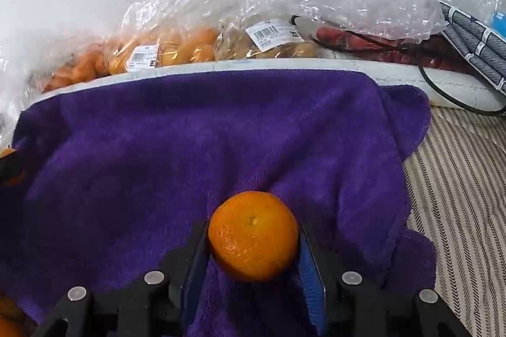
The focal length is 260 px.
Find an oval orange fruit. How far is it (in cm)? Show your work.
Pixel: (253, 230)
Opposite edges: (208, 236), (298, 236)
Span in pixels = 298 − 208 = 90 px
Real span ≈ 3.7 cm
Depth = focal length × real span / span in pixels = 260 × 3.7 / 90 = 10.7 cm
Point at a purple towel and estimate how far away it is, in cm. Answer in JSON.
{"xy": [128, 165], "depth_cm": 19.2}
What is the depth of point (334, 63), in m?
0.200
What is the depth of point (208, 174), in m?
0.172
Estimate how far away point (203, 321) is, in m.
0.110
